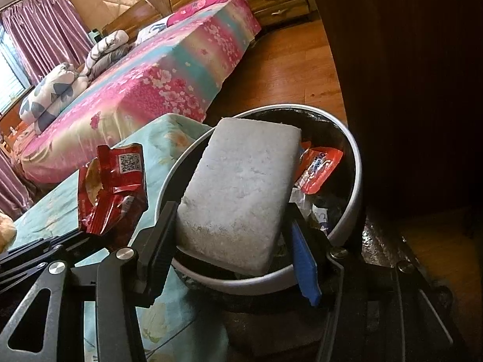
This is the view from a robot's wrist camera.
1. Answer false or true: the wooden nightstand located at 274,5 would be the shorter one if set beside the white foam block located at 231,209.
false
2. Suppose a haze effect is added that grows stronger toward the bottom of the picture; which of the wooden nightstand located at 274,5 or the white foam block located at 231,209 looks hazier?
the white foam block
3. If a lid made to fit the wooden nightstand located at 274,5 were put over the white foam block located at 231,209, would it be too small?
no
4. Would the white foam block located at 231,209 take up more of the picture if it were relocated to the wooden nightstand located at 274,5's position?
no
